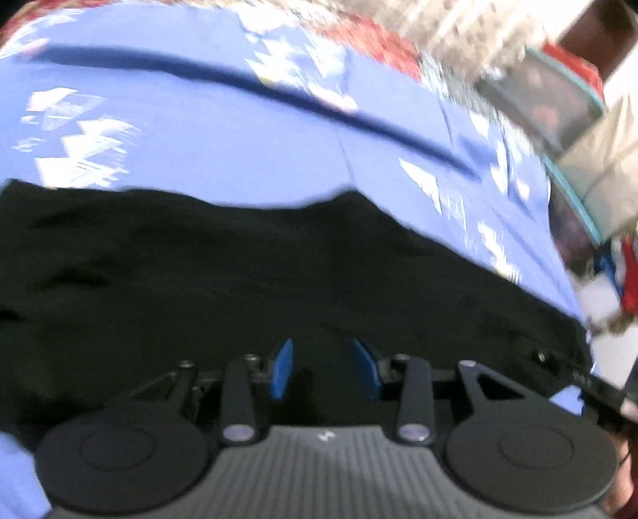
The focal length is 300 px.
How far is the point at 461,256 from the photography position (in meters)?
0.352

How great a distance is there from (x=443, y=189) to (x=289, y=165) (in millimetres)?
291

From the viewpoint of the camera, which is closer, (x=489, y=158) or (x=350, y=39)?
(x=350, y=39)

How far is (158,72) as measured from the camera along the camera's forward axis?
324 millimetres

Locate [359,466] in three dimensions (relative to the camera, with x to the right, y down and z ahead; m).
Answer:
(0.006, 0.038, 0.049)

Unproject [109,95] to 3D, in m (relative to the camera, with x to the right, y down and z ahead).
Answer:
(-0.284, -0.232, 0.257)

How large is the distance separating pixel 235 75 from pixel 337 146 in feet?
0.657

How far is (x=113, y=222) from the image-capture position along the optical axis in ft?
0.556

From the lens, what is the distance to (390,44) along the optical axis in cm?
60.6

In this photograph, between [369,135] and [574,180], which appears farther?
[574,180]

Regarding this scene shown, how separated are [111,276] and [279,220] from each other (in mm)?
151

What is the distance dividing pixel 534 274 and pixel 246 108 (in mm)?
581

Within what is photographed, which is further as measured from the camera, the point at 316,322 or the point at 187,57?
the point at 187,57

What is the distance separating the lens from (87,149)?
20.0cm

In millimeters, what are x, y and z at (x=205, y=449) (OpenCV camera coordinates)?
(-26, 38, 52)

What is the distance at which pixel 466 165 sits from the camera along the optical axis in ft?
1.899

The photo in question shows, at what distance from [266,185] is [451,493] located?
0.299m

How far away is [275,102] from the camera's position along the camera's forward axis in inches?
15.91

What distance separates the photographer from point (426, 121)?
0.520m

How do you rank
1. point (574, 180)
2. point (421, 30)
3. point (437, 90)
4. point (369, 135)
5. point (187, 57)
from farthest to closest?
point (421, 30)
point (574, 180)
point (437, 90)
point (369, 135)
point (187, 57)

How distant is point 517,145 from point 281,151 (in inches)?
29.29

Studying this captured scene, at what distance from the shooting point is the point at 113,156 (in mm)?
215

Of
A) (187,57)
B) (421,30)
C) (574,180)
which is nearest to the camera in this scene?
(187,57)
